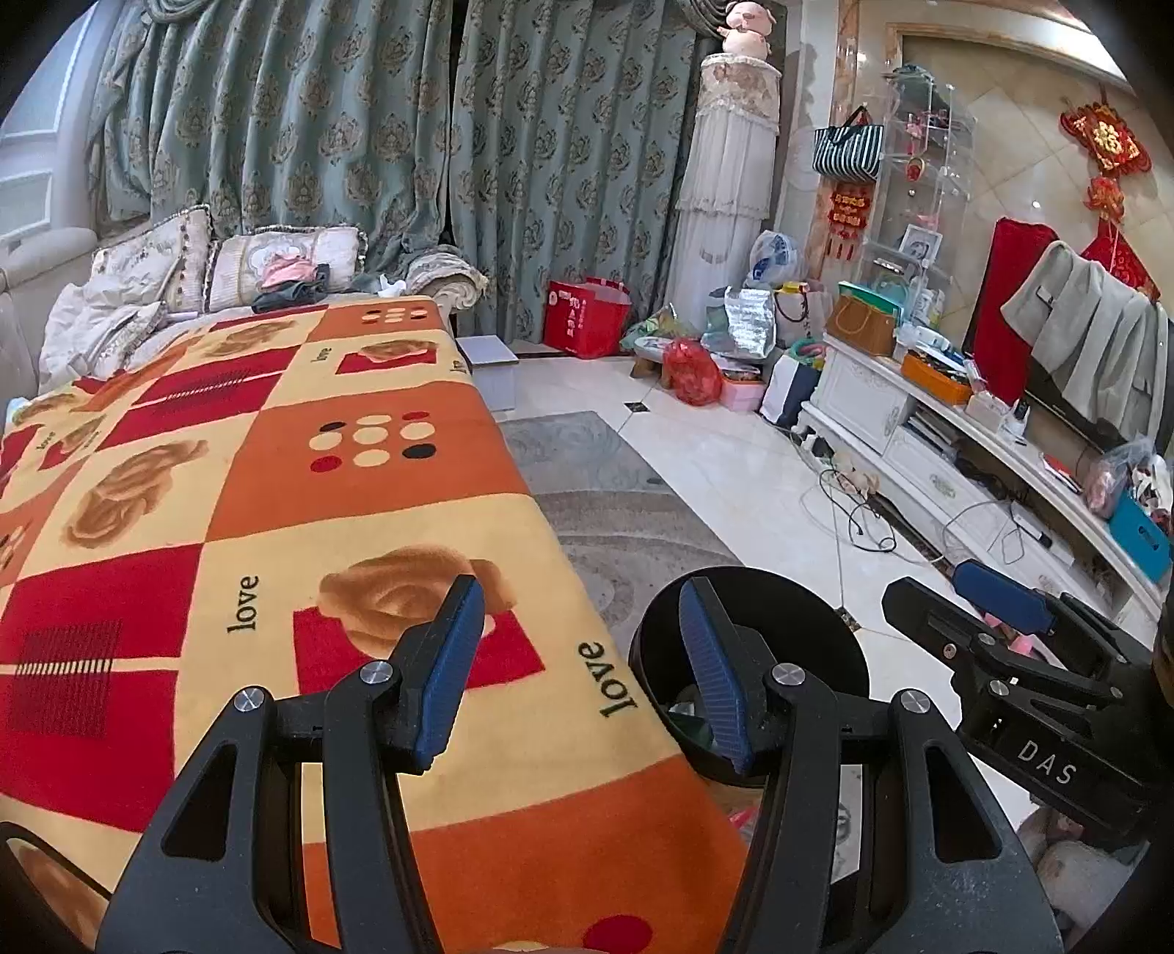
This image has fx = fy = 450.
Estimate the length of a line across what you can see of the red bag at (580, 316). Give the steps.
Actual size ≈ 40.0 cm
Endpoints: (545, 312), (624, 323)
Size in pixels = √((624 − 545)² + (323 − 312)²) = 80 px
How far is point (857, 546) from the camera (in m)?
1.211
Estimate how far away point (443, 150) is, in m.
1.509
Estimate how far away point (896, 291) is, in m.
1.370
